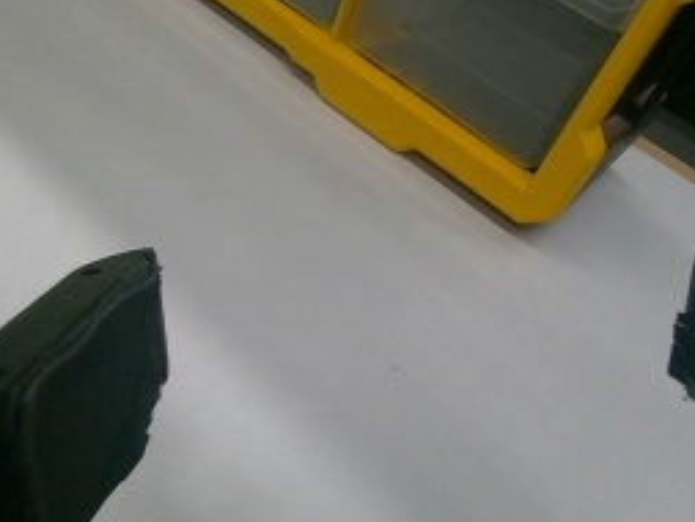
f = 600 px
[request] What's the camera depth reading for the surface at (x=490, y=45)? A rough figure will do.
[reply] roughly 24cm
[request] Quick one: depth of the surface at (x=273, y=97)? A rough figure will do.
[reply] roughly 28cm
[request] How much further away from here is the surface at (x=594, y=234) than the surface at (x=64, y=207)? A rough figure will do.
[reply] roughly 10cm
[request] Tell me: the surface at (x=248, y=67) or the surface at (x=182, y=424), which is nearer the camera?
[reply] the surface at (x=182, y=424)
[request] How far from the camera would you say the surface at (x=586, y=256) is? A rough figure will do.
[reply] roughly 27cm
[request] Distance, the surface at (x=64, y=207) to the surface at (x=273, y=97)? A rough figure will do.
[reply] roughly 12cm
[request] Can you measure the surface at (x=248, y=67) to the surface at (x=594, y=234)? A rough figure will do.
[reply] roughly 19cm
